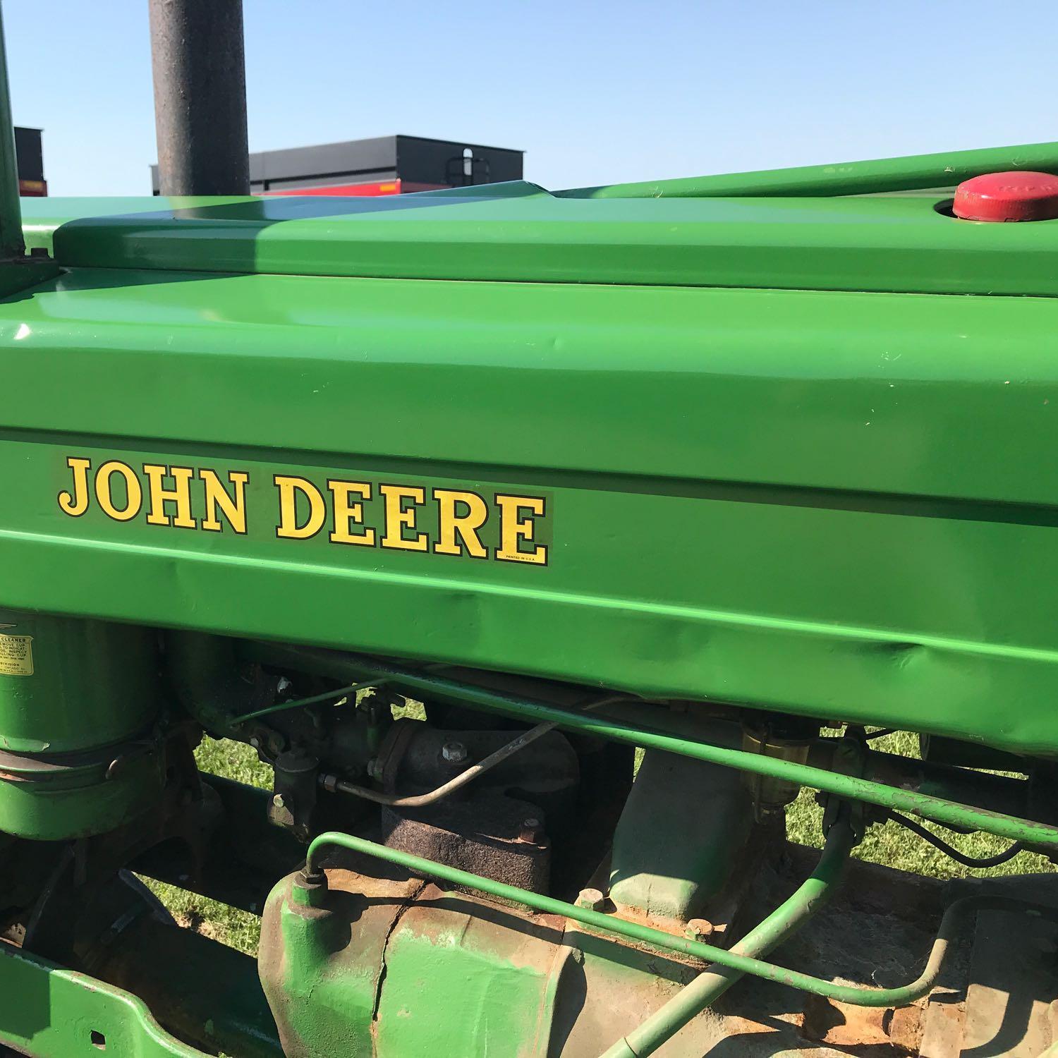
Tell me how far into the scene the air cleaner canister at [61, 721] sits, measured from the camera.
155cm

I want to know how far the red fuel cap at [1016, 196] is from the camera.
127cm

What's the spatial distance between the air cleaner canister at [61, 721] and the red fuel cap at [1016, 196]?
97cm

